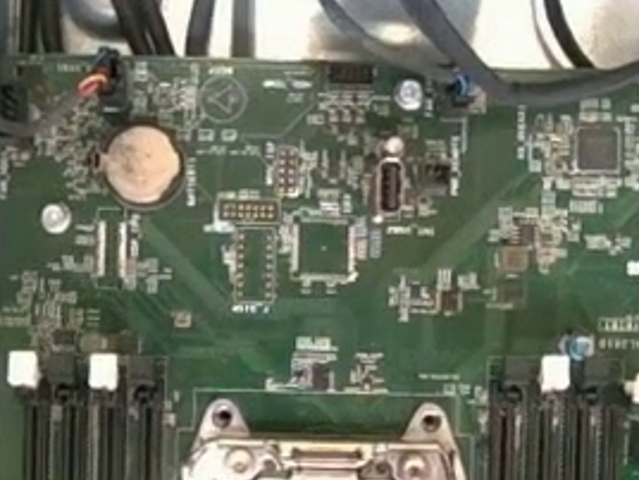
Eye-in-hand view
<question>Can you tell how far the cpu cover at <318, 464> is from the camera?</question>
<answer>25.0 centimeters, roughly.</answer>
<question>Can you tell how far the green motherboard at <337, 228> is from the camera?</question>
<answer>25.5 centimeters, roughly.</answer>
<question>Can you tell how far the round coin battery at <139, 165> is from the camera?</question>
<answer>24.8 centimeters, roughly.</answer>
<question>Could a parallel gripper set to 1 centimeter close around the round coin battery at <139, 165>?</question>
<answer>No</answer>
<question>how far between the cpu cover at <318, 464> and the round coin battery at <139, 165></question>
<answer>9.1 centimeters</answer>
